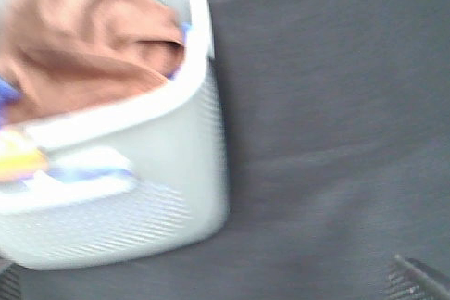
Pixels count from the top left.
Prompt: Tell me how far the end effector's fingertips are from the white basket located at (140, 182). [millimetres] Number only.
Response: 239

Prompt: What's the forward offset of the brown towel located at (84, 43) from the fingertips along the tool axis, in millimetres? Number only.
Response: 428

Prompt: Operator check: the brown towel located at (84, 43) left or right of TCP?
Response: left

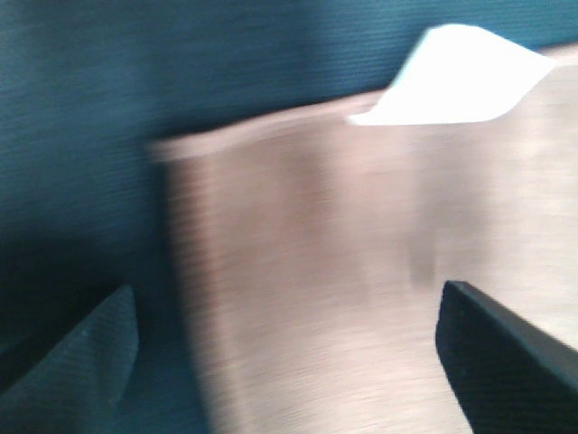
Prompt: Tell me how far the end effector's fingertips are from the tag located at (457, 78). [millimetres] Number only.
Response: 78

